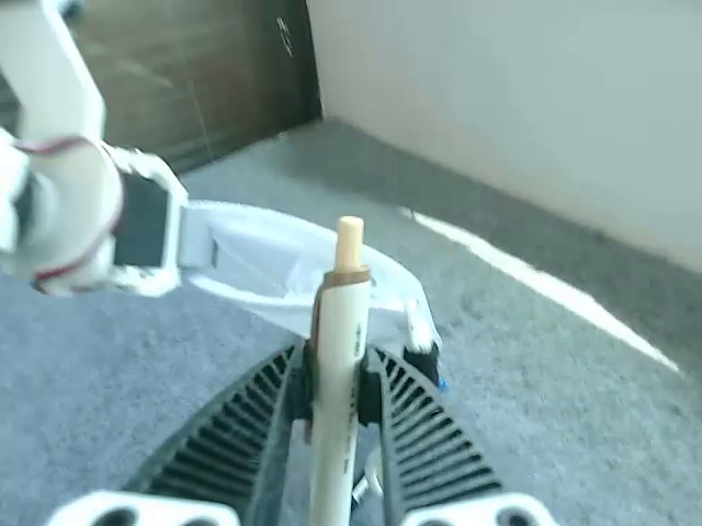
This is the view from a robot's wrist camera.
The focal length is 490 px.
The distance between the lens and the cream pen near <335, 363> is twelve centimetres.
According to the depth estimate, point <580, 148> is forty-nine centimetres from the camera.
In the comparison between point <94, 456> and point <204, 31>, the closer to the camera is point <94, 456>.
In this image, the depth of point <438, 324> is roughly forty-two centimetres.
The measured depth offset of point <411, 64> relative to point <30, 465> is twenty-six centimetres.
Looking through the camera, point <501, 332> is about forty-one centimetres away.
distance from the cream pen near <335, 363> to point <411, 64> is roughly fifty-six centimetres
